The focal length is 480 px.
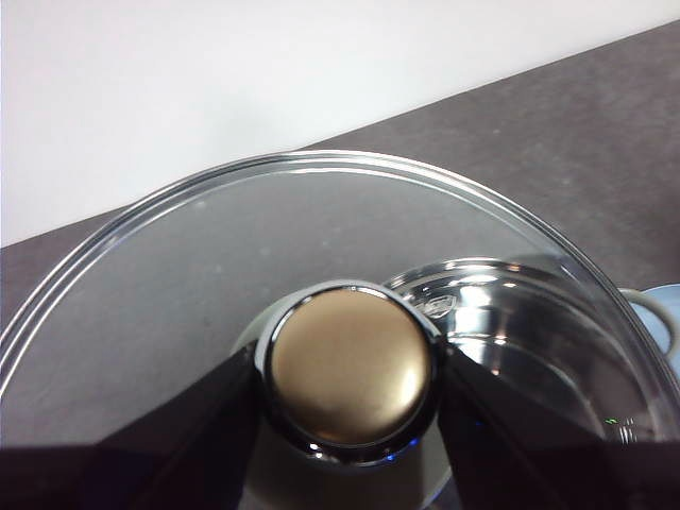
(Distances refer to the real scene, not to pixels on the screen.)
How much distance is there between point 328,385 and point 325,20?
0.66m

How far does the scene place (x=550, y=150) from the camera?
71.4 centimetres

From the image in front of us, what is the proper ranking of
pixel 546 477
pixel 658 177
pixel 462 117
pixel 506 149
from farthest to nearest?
pixel 462 117, pixel 506 149, pixel 658 177, pixel 546 477

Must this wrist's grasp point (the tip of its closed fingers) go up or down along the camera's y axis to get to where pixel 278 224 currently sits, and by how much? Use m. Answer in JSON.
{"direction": "up", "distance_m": 0.040}

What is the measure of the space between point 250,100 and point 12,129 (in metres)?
0.30

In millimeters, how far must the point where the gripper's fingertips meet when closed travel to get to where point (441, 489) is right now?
50

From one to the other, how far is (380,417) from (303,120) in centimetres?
69.0

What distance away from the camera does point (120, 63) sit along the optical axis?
60.3cm

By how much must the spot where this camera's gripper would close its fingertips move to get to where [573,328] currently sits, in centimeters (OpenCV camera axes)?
(8.8, 0.2, 5.7)

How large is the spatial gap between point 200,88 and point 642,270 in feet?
1.96

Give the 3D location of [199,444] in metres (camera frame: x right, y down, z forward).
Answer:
(-0.026, 0.033, 0.085)

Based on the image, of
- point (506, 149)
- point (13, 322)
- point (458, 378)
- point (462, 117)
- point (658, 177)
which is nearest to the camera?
point (458, 378)

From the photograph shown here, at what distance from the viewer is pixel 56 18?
54.6 centimetres

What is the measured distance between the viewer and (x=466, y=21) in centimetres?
74.4

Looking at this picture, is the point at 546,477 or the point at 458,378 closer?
the point at 546,477

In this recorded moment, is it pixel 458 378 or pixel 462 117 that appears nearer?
pixel 458 378

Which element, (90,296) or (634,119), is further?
(634,119)

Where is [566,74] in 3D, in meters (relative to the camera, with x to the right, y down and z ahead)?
(0.384, -0.318, 0.851)

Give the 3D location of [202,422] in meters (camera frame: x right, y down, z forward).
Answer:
(-0.026, 0.030, 0.087)

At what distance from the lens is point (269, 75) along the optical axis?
0.68 m

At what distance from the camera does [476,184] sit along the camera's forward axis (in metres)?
0.20

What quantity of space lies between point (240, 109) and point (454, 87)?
359 millimetres

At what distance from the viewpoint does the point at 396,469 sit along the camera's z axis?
12.2 centimetres

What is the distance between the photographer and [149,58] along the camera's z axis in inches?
24.12

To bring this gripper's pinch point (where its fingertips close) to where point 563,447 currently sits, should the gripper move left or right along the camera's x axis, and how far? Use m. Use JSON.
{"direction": "right", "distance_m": 0.033}

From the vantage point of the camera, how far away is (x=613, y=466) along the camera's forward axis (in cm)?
5.6

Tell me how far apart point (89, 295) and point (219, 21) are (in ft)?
1.75
